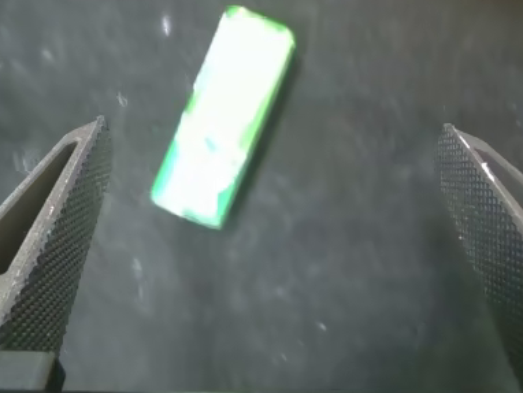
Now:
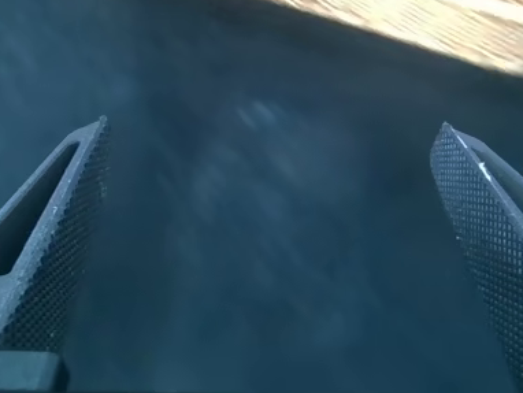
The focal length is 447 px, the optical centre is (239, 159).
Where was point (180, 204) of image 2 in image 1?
hidden
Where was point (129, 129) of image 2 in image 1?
[437, 223]
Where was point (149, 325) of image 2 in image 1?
out of view
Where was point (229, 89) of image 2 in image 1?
out of view
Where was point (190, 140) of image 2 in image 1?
out of view
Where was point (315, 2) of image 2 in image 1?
out of view
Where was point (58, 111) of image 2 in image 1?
[321, 196]
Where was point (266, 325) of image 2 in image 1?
out of view
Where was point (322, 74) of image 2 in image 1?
out of view
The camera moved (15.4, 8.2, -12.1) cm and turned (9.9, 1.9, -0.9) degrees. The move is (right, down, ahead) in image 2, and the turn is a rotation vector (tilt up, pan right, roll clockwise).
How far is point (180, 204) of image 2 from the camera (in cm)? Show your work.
Match in image 1: hidden, so can't triangulate
Depth ≈ 29.7 cm
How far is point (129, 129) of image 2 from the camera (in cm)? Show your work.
Match in image 1: (437, 223)
Lens distortion: small
Corrected for the turn = (437, 223) rotated by (-9.9, -1.9, 0.9) degrees = (426, 306)
Parallax in x = 426 - 129 = 297 px
Pixels from centre = 426 - 239 = 187 px
Depth = (focal length * move right - pixels from centre * move ahead) / parallax = (447 * 15.4 - 187 * (-12.1)) / 297 = (6883.8 - (-2262.7)) / 297 = 9146.5 / 297 = 30.8 cm
